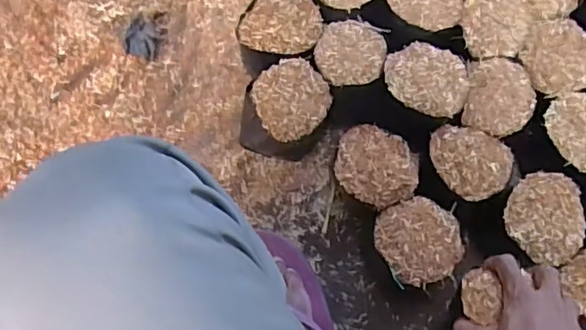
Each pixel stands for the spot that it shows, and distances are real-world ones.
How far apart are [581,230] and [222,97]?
0.455 meters

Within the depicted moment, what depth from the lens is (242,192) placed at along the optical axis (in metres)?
0.704

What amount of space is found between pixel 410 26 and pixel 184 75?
30.2 cm

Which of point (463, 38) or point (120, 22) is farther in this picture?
point (120, 22)

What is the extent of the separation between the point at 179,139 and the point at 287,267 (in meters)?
0.214

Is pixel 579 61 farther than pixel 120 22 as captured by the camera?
No

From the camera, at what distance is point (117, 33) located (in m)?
0.732

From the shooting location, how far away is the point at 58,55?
72.5 cm

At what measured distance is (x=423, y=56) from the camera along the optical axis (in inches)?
24.77

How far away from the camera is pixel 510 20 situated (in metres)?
0.654

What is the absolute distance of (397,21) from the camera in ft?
2.081

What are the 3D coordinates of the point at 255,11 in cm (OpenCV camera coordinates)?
(-4.3, -17.8, 64.3)

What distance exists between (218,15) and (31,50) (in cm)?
24.5

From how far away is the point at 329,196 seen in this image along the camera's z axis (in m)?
0.708

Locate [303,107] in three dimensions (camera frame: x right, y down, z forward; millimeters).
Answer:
(12, -63, 609)

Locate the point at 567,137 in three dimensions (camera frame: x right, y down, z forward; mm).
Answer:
(305, -31, 616)

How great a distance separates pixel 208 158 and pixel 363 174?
0.690 ft

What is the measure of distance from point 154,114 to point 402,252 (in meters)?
0.364

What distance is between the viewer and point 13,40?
70.8 cm

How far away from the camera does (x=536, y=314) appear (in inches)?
19.64

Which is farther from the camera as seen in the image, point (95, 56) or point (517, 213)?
point (95, 56)
